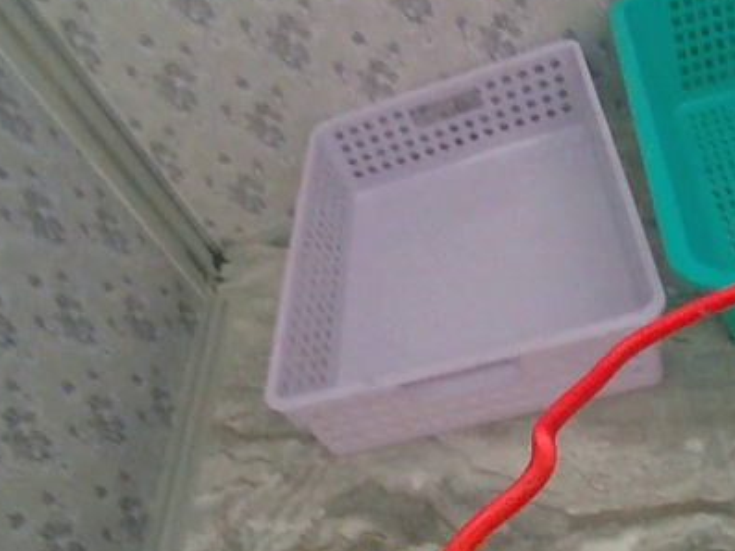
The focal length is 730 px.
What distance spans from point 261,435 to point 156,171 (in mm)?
319

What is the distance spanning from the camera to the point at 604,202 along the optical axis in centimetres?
58.6

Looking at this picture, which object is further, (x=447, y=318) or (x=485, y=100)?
(x=485, y=100)

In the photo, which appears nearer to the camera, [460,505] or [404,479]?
[460,505]

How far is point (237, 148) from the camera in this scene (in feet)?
2.410

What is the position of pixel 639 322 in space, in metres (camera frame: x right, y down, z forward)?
(0.151, 0.026, 0.390)

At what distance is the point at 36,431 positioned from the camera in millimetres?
538

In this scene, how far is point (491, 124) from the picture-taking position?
0.684 metres

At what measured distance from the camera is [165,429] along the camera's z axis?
0.683 meters

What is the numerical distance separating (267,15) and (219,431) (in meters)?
0.354

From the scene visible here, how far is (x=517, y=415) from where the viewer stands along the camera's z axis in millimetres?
475

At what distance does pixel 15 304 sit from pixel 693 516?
1.604ft

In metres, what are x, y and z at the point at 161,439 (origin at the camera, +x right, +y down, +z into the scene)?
(-0.187, 0.151, 0.672)

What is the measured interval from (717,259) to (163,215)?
528 mm

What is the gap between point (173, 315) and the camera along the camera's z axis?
0.751 metres

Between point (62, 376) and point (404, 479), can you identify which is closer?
point (404, 479)

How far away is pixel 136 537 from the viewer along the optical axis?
597 mm
